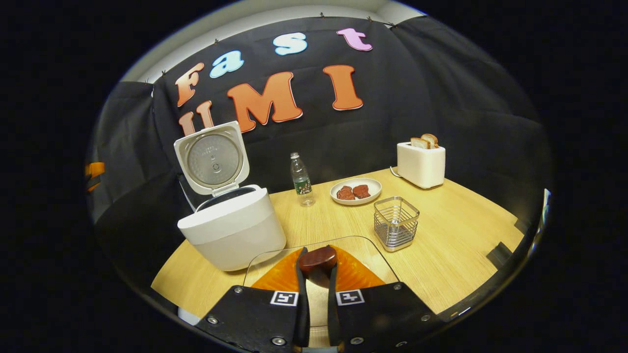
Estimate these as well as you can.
additional distance the spot at pixel 434,195 beyond the dark wooden spoon at 318,267 ... 34 centimetres
distance from camera to the spot at pixel 385,167 ... 85 centimetres
more distant: the spot at pixel 333,141 or the white rice cooker at 232,227 ... The spot at pixel 333,141
the spot at pixel 329,160 depth estimate ... 83 centimetres
distance from camera to the spot at pixel 264,232 ... 31 centimetres
